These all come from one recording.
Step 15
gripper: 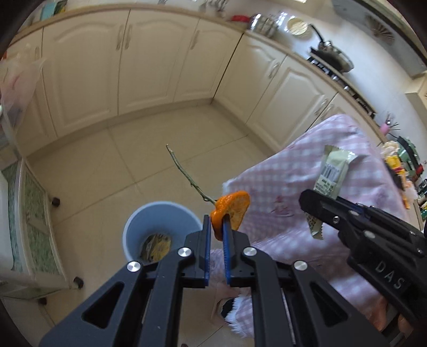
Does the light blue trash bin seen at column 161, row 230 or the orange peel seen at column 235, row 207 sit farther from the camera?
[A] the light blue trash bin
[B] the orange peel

A

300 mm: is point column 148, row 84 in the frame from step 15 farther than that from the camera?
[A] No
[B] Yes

B

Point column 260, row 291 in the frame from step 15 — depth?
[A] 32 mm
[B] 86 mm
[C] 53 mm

C

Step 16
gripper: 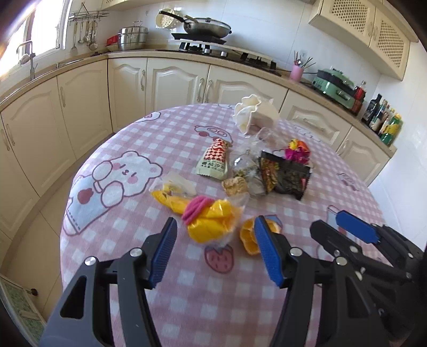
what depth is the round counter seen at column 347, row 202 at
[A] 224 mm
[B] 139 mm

A

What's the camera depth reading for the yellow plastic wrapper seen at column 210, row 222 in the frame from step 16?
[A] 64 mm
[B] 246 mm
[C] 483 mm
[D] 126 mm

D

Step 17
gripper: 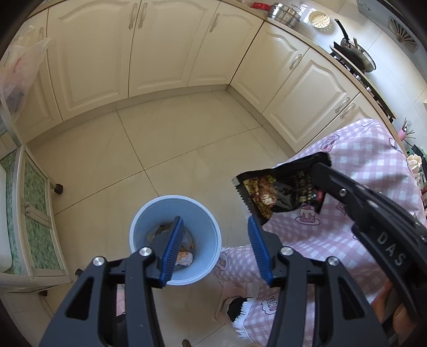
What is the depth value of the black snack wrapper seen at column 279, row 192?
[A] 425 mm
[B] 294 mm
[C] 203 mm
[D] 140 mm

D

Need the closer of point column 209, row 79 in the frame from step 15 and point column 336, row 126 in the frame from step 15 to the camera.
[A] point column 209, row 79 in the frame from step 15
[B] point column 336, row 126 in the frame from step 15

B

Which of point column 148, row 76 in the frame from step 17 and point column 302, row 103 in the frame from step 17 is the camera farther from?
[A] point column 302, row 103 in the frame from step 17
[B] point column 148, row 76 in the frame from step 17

A

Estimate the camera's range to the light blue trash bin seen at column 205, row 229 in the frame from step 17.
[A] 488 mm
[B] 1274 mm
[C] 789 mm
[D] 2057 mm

A

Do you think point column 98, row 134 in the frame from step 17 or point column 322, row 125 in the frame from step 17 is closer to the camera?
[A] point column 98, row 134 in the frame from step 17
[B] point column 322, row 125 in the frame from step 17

A

